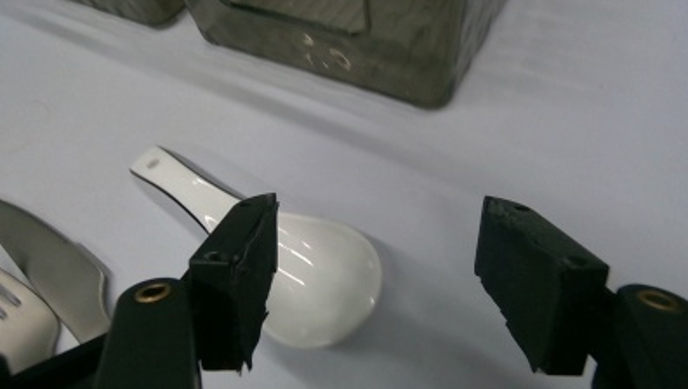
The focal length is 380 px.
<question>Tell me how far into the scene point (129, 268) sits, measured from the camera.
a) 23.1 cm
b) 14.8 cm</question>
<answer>b</answer>
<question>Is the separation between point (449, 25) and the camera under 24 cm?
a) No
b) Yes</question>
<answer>b</answer>
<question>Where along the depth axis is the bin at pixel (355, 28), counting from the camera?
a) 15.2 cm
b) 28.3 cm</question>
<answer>a</answer>
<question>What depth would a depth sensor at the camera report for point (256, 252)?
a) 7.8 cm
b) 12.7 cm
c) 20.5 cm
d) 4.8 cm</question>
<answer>a</answer>
